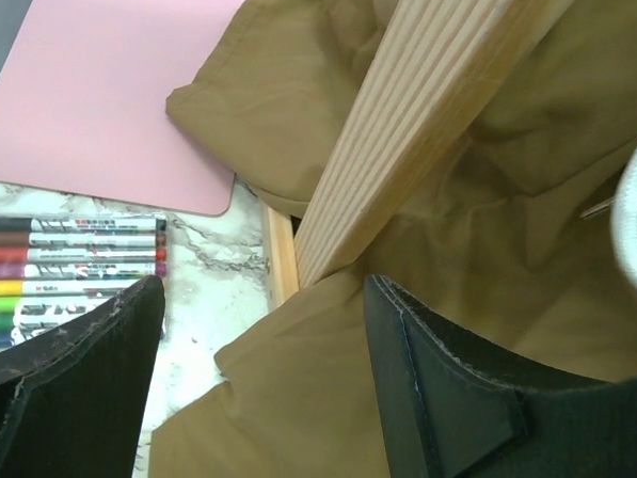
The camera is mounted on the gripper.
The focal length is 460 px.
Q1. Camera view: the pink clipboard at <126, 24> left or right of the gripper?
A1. left

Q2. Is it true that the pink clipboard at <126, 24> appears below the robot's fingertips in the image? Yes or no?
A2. no

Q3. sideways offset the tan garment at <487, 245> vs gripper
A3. right 11.2 cm

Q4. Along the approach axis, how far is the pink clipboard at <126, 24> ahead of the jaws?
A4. 35.4 cm

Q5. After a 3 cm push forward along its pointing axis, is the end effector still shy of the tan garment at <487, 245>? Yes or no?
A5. yes

